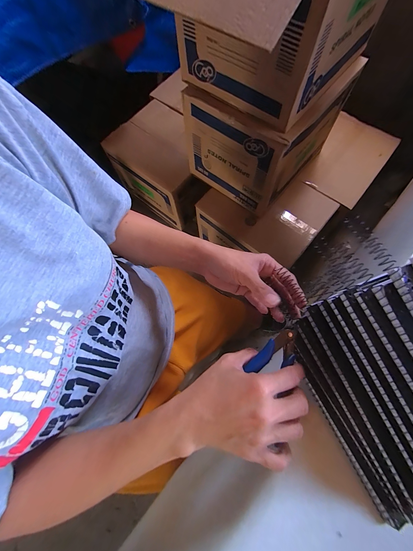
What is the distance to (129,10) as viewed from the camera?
2.182 feet

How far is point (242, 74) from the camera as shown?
50.8 centimetres

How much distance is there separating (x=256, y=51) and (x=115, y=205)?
435 mm

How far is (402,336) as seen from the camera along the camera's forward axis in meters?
0.19

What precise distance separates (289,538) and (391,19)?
4.800 feet

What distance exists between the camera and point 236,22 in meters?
0.32

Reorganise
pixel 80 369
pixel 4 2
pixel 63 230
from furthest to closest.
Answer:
pixel 4 2 > pixel 80 369 > pixel 63 230

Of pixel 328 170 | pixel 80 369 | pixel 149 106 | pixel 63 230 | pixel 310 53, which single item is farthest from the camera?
pixel 149 106

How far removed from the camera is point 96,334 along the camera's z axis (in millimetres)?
251

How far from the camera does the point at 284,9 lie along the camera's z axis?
30.2cm

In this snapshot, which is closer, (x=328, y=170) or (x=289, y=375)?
(x=289, y=375)

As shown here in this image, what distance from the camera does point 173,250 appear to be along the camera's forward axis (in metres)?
0.32

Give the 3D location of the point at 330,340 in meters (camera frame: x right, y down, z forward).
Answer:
(0.130, 0.068, 0.239)

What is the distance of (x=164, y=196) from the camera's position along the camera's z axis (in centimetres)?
89.5

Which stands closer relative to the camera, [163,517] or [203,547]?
[203,547]

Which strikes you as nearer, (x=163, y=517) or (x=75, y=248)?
(x=75, y=248)

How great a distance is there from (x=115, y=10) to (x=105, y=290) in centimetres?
91.7

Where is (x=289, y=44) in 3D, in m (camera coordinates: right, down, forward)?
(0.147, -0.413, 0.405)

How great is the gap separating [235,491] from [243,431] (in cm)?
11.5

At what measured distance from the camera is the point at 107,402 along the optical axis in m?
0.30

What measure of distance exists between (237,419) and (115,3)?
1062mm

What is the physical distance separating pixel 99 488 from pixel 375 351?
0.916ft

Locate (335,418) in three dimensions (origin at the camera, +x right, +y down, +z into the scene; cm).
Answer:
(13.9, 15.5, 24.7)
